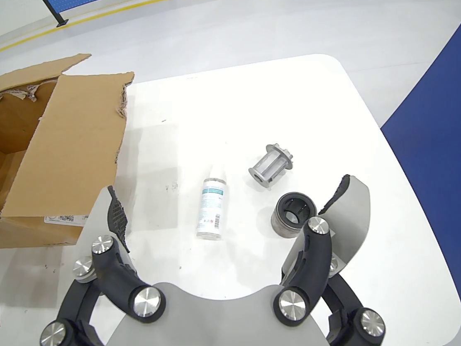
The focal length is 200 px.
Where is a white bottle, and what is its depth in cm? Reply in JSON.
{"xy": [211, 208], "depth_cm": 30.8}
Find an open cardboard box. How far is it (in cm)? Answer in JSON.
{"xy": [56, 150], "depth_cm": 24.3}
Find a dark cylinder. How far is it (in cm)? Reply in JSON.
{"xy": [292, 214], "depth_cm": 28.2}
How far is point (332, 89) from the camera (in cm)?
43.5
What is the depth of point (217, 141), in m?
0.41
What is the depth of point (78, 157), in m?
0.24
